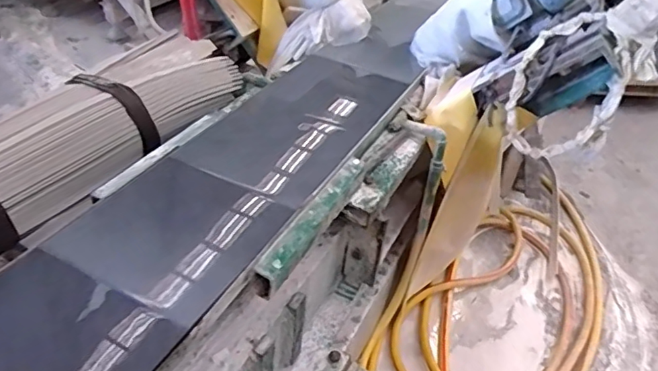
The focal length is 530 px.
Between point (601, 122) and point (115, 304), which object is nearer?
point (115, 304)

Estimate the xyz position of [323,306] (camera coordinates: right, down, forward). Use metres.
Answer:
(-0.012, 0.283, 1.234)

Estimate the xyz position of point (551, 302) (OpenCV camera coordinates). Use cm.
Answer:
(79.1, 41.6, 187.0)

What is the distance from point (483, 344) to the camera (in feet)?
5.57

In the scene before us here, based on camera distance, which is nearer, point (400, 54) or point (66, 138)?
point (66, 138)

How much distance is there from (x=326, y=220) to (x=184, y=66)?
2.027ft

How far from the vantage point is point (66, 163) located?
1081 millimetres

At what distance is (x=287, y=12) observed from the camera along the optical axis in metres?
1.53

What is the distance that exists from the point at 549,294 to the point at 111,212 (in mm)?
1586

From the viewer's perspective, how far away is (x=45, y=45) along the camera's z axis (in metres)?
2.42

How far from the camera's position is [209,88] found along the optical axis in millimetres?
1325

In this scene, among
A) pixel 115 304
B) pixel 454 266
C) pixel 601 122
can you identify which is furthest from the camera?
pixel 454 266

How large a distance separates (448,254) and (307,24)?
0.84 m

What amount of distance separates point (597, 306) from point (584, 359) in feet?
0.82

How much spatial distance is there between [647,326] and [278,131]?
1.49 m

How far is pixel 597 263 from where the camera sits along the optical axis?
2.02m

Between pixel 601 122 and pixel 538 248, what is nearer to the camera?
pixel 601 122

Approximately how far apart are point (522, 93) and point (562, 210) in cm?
117.7

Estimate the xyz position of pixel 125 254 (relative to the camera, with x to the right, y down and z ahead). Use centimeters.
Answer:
(-31.9, 10.8, 82.5)

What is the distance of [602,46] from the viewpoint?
1.11 m

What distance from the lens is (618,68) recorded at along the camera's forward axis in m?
1.14

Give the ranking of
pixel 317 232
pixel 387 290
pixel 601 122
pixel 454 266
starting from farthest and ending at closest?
1. pixel 454 266
2. pixel 387 290
3. pixel 601 122
4. pixel 317 232

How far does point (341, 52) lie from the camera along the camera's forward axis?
155.0 cm
